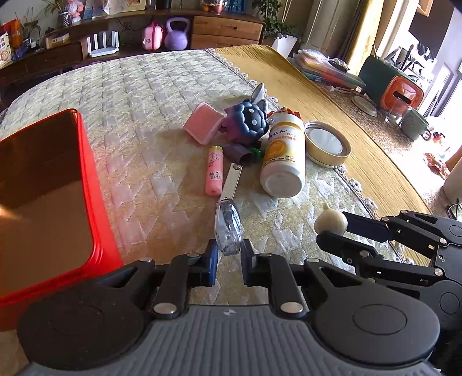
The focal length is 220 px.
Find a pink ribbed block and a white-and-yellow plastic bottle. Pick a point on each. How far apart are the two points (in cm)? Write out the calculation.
Pink ribbed block: at (203, 124), depth ≈ 24.5 cm
White-and-yellow plastic bottle: at (284, 153), depth ≈ 20.2 cm
Gap across the image ≈ 9.4 cm
Depth gap = 24.5 − 20.2 = 4.3 cm
Distance = √(gap across the image² + depth gap²) = √(9.4² + 4.3²) = 10.3 cm
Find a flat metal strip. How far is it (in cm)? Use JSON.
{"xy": [233, 179], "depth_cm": 21.8}
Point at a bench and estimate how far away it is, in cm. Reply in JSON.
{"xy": [332, 95], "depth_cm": 45.9}
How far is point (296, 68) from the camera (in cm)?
47.1
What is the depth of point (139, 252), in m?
0.17
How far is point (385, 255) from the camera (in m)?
0.20
